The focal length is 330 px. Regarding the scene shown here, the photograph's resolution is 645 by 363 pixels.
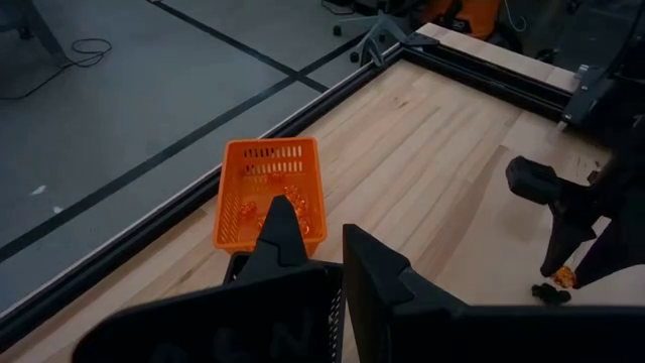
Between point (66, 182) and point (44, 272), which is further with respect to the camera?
point (66, 182)

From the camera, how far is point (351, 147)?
1.631 ft

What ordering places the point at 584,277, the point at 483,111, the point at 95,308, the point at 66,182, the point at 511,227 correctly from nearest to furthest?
the point at 584,277 → the point at 95,308 → the point at 511,227 → the point at 483,111 → the point at 66,182

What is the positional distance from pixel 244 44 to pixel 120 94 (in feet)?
3.065

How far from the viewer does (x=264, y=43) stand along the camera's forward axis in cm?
246.7

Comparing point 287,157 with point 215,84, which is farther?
point 215,84

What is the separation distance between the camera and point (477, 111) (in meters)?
0.561

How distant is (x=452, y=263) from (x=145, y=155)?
1687mm

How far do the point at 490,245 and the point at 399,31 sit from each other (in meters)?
2.198

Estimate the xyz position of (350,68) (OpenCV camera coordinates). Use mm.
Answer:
(177, -809, 2264)

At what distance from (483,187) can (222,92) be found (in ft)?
6.235

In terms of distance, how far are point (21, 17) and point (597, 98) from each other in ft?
9.831

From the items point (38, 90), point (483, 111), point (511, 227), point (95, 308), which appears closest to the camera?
point (95, 308)

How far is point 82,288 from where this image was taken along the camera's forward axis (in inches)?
13.42

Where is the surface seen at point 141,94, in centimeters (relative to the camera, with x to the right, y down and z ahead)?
(-113.2, -55.8, 200.3)

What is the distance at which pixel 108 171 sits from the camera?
62.39 inches

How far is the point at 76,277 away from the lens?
13.43 inches

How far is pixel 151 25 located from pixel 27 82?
966mm

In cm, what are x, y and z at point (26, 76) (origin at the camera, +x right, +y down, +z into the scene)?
(-192.5, -70.0, 208.8)

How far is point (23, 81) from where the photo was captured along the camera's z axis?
205.5 cm

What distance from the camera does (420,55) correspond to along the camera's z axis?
64.8 cm

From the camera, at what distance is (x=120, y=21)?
2624mm
